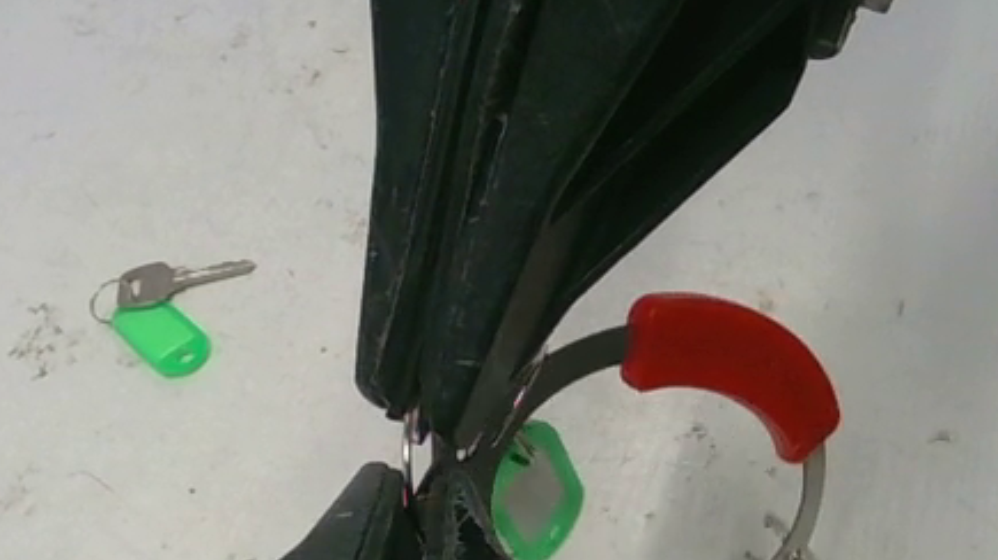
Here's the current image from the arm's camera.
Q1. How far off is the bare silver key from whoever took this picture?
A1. It's about 0.385m away.

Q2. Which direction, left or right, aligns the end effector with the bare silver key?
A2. Left for the bare silver key.

